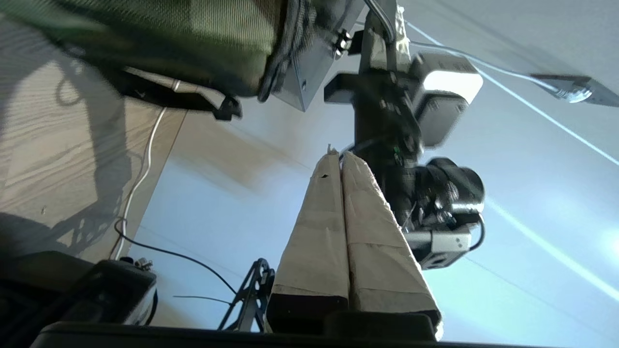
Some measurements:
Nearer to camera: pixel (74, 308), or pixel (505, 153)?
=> Pixel (74, 308).
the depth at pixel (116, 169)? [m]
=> Around 0.683 meters.
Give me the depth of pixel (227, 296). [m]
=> Around 1.056 meters.
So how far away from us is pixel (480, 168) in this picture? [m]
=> Around 0.899 meters.
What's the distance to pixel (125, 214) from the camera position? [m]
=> Around 0.840 meters.
